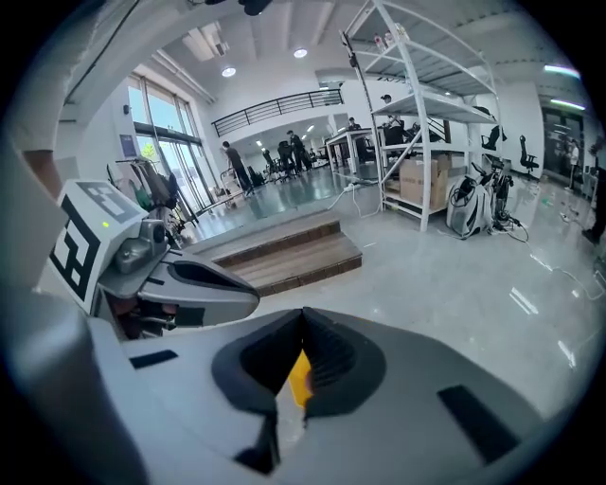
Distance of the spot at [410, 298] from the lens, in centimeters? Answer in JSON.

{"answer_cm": 58.6}

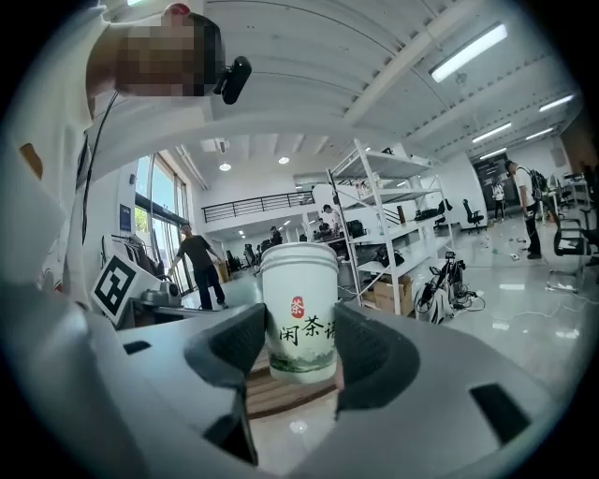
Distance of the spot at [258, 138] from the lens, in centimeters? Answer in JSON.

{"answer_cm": 529.4}

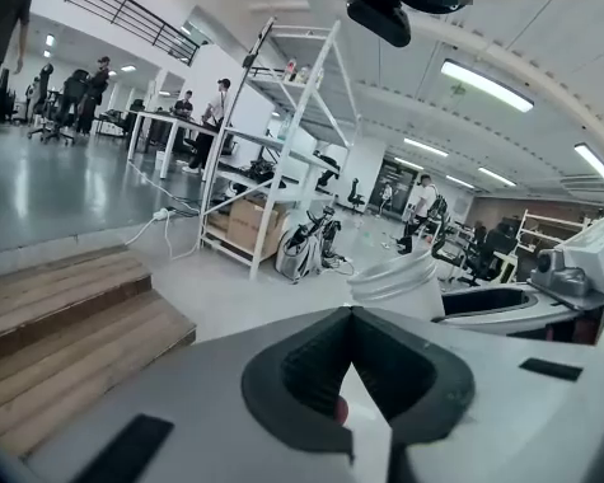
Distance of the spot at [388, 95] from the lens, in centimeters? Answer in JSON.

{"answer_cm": 277.5}

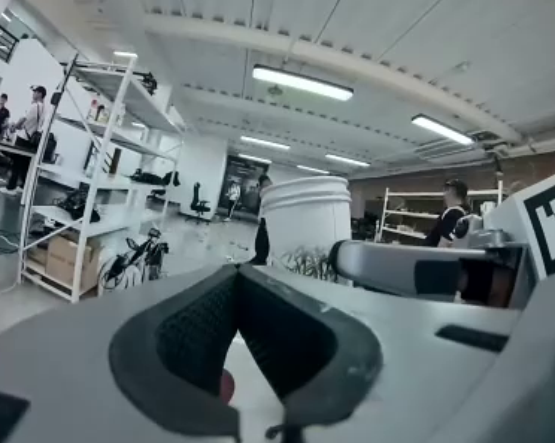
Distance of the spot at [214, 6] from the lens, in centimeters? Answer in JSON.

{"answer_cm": 145.0}

